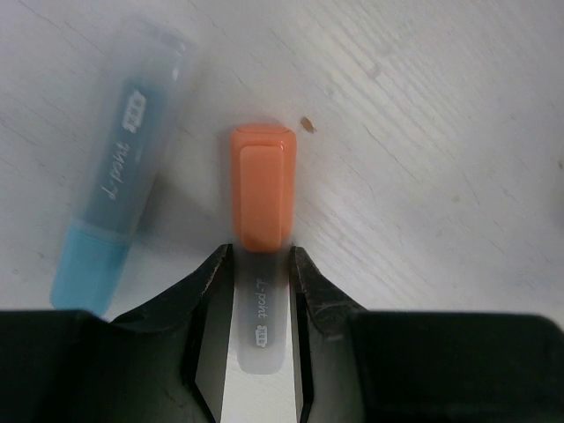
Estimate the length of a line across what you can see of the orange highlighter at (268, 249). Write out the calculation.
Physical span ≈ 2.1 cm
Edges: (235, 249), (288, 249)
Span in the image = 288 − 235 = 53 px
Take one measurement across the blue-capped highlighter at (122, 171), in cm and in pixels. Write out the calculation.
Physical span ≈ 2.2 cm
Edges: (90, 160), (152, 181)
Span in the image = √((152 − 90)² + (181 − 160)²) = 65 px
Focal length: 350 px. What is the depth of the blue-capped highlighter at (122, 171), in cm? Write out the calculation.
Distance = focal length × physical span / span in the image = 350 × 2.2 / 65 = 11.8 cm
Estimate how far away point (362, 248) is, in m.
0.153
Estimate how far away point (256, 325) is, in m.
0.153
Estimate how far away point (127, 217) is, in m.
0.127
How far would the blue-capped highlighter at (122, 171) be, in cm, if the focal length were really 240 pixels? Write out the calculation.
Distance = focal length × physical span / span in the image = 240 × 2.2 / 65 = 8.1 cm
